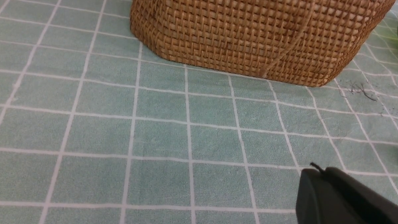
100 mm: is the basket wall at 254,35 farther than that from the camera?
yes
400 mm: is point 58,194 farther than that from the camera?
no
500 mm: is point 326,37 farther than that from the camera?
no
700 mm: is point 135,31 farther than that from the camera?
no
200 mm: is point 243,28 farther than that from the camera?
yes
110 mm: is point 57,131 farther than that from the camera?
yes
